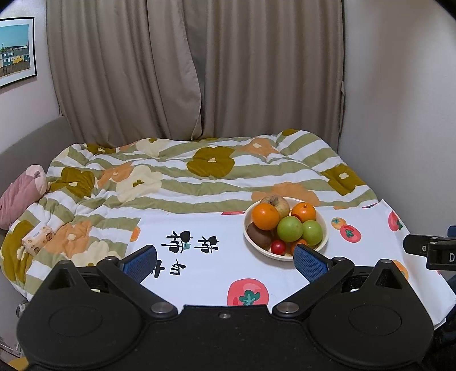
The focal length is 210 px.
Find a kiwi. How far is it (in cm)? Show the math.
Pixel: (258, 236)
Edge pixels: (246, 230), (271, 242)
Size in pixels = √((271 - 246)² + (242 - 230)²) = 28 px
Real size ≈ 5.8 cm
Depth = focal length × real size / size in pixels = 210 × 5.8 / 28 = 43.5 cm
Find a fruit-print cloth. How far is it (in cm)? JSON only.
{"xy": [217, 274], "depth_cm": 40.4}
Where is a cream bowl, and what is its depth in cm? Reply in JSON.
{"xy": [323, 243], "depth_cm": 40.5}
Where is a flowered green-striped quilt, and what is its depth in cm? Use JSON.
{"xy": [199, 171], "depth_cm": 108.1}
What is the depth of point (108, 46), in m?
1.005
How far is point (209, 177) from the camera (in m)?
1.048
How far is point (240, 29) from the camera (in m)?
1.025
